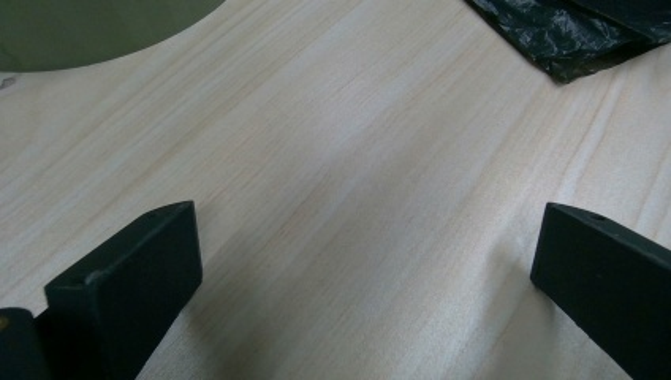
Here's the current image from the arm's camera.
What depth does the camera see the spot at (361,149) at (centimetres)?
11.8 cm or so.
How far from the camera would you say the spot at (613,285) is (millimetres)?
Roughly 65 mm.
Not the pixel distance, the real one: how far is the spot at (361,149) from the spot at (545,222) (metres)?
About 0.059 m, straight-line.
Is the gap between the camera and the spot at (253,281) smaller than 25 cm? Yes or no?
yes
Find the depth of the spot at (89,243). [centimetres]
About 10.3 cm.
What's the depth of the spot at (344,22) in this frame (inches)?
Close to 5.8 in.
